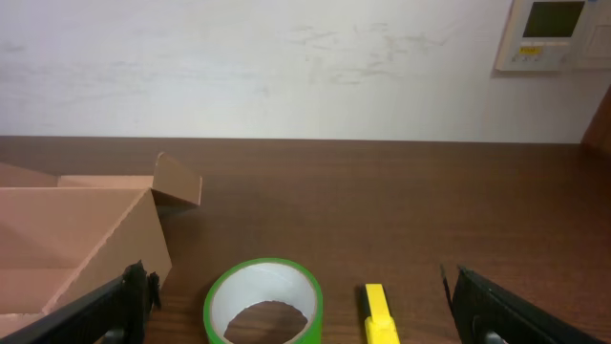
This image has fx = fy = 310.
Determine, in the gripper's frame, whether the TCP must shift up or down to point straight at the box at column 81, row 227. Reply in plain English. You'd move down.
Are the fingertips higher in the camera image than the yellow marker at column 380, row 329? Yes.
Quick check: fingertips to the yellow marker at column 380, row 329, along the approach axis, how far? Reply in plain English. 0.102 metres.
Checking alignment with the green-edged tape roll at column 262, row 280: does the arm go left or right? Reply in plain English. Easy: left.
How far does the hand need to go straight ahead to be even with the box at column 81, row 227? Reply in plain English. Still 0.175 metres.
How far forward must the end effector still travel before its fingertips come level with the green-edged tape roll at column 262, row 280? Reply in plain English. 0.136 metres from the fingertips.
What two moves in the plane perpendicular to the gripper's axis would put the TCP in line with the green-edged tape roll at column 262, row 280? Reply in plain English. Shift 0.037 metres left and 0.130 metres down.
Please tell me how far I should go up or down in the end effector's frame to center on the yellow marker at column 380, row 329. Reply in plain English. Move 0.148 metres down.
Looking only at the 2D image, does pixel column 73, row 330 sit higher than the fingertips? No.
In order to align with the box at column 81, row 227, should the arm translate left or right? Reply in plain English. I'm going with left.
